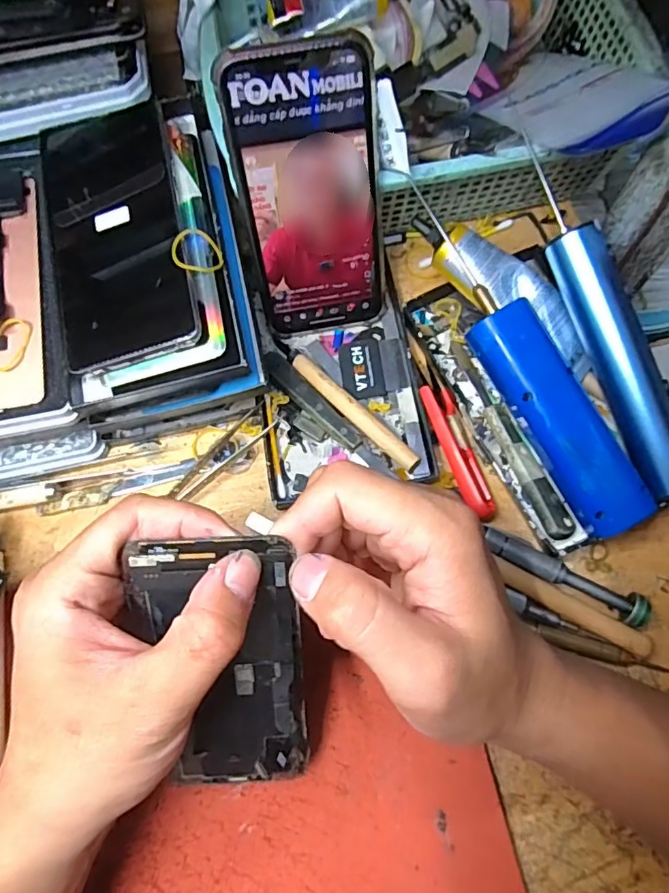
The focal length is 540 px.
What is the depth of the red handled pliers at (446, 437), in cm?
32.2
